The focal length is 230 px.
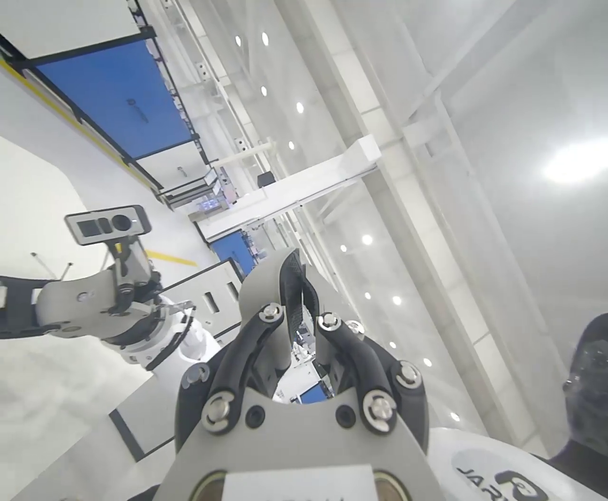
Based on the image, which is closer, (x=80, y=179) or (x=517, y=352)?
(x=80, y=179)

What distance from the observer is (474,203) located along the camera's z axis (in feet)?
7.27

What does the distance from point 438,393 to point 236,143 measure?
234.38 inches

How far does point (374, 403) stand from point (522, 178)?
8.868 feet

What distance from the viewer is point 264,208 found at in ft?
9.49

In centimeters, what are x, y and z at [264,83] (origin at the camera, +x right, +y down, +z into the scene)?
(-62.9, -335.4, 395.8)

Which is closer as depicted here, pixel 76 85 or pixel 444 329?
pixel 76 85

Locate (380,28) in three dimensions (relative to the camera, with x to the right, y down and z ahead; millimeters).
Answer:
(849, -2461, 2172)

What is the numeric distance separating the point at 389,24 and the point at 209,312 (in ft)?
10.42

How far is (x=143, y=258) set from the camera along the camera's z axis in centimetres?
22.6

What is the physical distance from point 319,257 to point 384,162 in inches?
108.51

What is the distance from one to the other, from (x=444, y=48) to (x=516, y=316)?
108.14 inches

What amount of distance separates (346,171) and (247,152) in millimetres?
2441

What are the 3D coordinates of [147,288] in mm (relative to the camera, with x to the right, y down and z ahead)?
(-163, 26, 230)

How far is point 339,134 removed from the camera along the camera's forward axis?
10.067 ft

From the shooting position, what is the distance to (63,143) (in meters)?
1.57

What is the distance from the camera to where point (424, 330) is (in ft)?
10.78

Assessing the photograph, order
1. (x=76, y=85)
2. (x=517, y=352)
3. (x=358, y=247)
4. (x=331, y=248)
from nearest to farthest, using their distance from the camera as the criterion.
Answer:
1. (x=76, y=85)
2. (x=517, y=352)
3. (x=358, y=247)
4. (x=331, y=248)

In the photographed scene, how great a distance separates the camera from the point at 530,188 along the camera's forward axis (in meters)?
1.78

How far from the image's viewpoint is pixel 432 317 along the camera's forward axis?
307.9 centimetres

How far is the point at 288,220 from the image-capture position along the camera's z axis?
5041 millimetres

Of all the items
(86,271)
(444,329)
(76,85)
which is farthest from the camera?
(444,329)

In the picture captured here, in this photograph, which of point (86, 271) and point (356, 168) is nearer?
point (86, 271)
